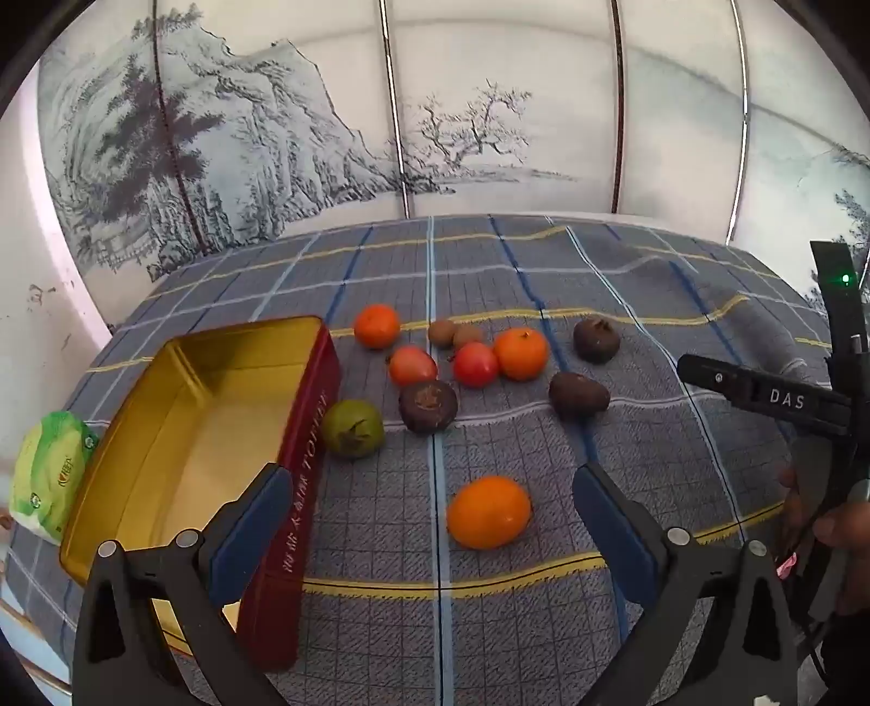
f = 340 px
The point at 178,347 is 4.0 cm above the work surface.
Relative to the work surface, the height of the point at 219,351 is 2.6 cm.
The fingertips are 6.0 cm off the work surface.
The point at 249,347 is 2.5 cm above the work surface.
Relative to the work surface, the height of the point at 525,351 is 2.7 cm.
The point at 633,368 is 0.0 cm above the work surface.
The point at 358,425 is 2.9 cm above the work surface.
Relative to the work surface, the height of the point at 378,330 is 2.2 cm.
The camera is 17.3 cm above the work surface.
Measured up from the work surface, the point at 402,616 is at 0.0 cm.
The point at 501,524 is 2.6 cm above the work surface.
